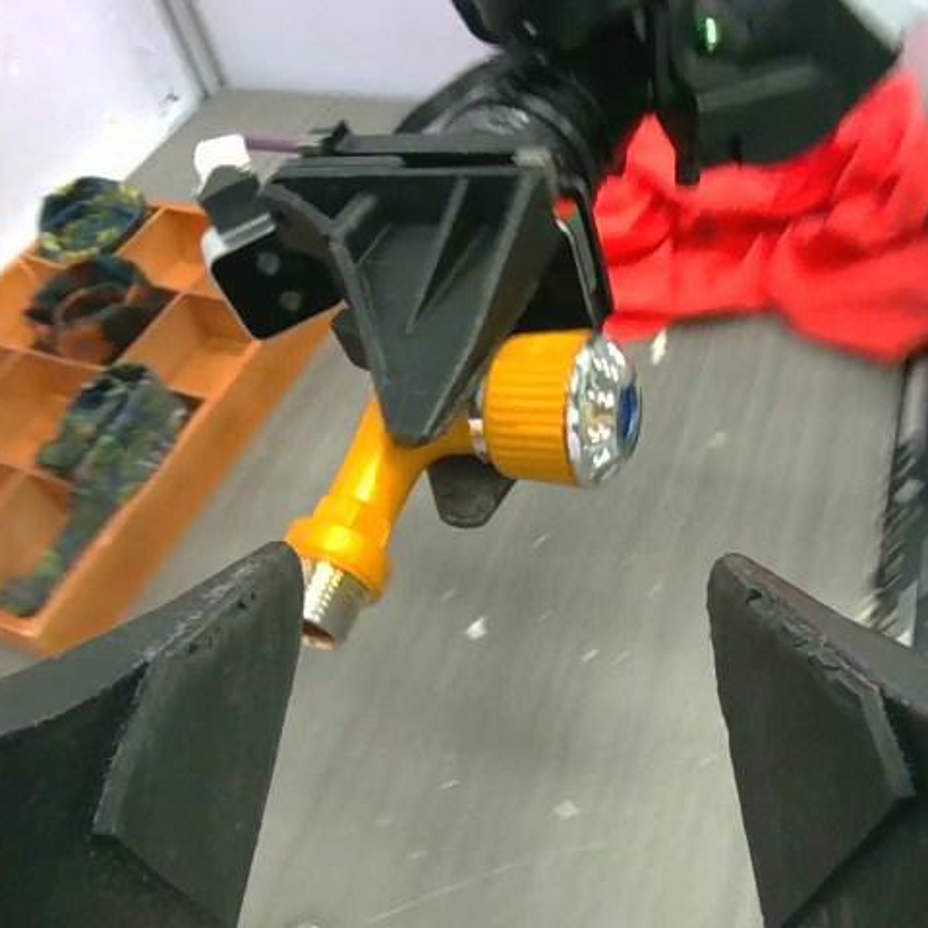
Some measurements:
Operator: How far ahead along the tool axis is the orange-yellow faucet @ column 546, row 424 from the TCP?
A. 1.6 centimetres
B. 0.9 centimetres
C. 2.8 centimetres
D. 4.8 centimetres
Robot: D. 4.8 centimetres
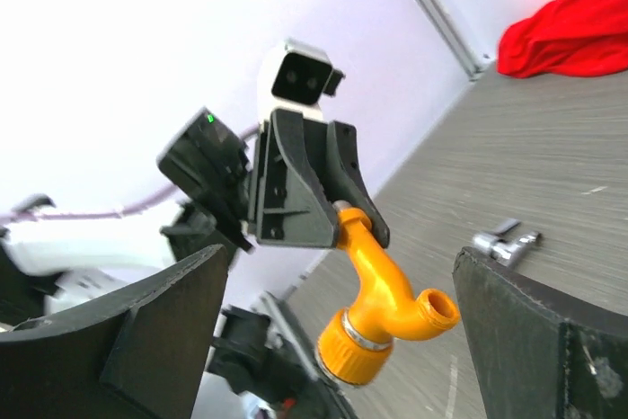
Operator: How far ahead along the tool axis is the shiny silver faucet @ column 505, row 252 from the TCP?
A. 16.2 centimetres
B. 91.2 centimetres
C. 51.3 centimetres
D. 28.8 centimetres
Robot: A. 16.2 centimetres
